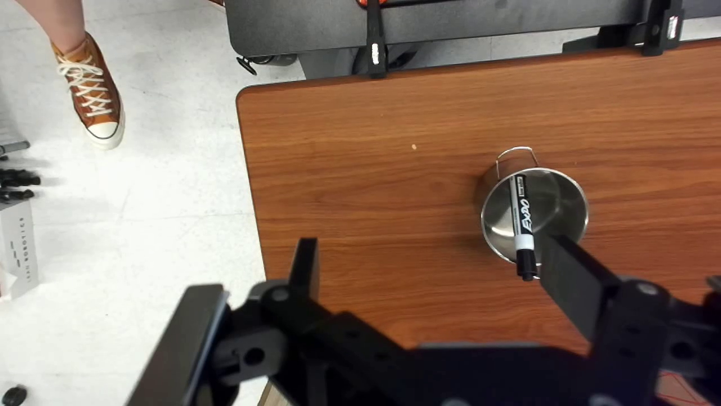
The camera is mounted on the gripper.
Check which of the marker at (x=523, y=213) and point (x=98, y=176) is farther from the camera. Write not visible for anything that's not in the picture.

point (x=98, y=176)

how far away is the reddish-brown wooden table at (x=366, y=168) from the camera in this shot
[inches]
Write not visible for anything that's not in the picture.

18.0 inches

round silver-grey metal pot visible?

yep

